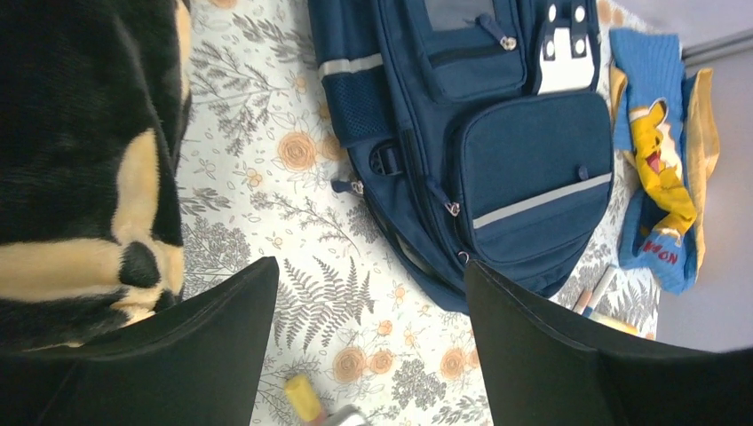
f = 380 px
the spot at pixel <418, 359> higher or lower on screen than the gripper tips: lower
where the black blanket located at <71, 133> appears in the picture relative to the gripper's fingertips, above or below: above
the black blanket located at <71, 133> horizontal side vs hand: left
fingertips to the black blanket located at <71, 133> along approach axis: 6.3 cm
